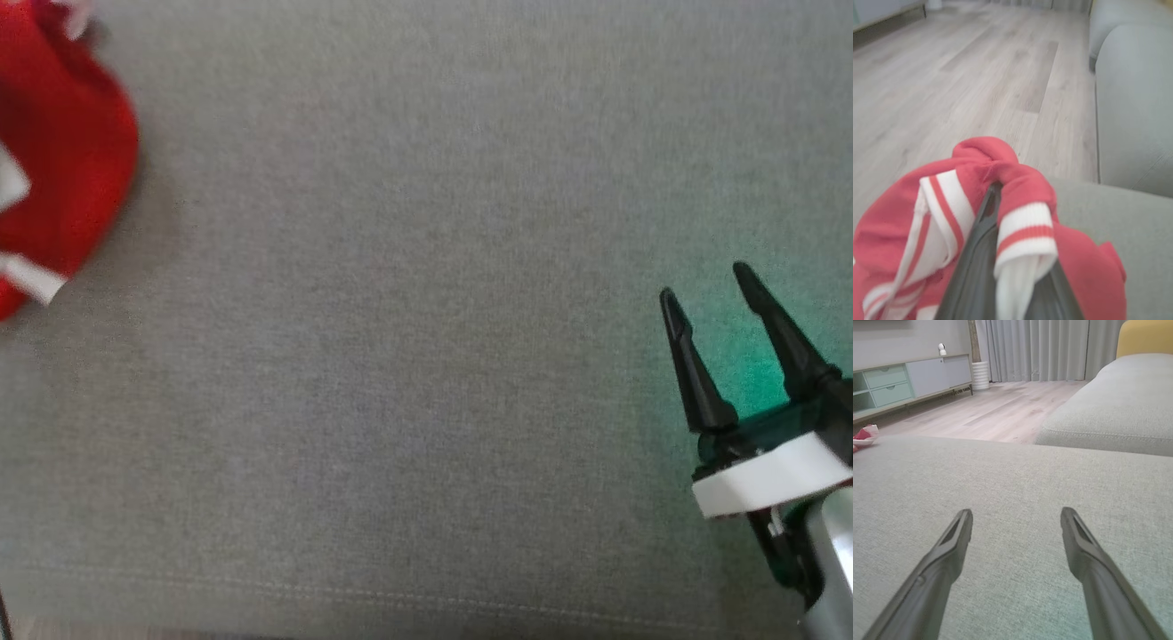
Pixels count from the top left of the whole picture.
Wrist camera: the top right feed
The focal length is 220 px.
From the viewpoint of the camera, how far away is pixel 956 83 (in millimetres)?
1349

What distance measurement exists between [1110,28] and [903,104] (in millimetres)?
1283

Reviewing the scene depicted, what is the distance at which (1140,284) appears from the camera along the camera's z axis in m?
0.237

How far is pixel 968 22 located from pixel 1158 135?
2474 millimetres

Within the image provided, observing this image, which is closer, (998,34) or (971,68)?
(971,68)

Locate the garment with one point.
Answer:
(900, 222)

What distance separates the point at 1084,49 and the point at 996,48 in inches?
30.15

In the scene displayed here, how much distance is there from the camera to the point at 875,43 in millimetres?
1794

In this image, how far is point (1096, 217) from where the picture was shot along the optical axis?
305mm

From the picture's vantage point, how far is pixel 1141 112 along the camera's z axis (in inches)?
23.43

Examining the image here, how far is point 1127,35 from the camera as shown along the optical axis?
3.428 ft

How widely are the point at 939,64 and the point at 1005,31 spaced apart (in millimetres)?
964

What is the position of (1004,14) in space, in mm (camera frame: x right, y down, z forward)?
(-101, -1758, 2657)

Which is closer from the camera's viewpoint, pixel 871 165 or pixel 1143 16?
pixel 871 165

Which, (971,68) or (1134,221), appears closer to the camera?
(1134,221)

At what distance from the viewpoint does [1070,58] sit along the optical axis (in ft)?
5.737

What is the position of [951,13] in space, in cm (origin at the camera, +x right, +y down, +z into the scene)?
(-72.8, -174.7, 259.5)

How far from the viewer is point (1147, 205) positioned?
12.97 inches
